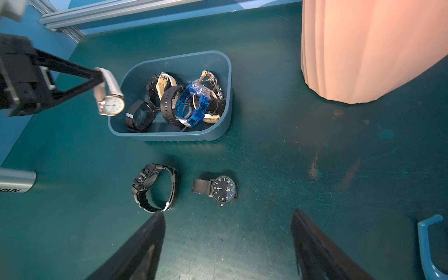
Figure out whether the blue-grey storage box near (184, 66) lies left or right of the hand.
Left

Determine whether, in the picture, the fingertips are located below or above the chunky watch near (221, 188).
Below

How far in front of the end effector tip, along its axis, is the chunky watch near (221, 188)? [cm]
12.9 cm

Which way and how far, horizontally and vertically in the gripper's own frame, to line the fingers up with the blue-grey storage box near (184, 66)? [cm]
Left 8.6 cm, up 5.9 cm

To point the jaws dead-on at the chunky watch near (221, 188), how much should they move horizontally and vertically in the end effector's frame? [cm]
Left 0.4 cm, down 9.9 cm

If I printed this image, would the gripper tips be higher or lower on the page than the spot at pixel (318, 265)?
Higher

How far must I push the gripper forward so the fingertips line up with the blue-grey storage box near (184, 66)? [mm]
297 mm

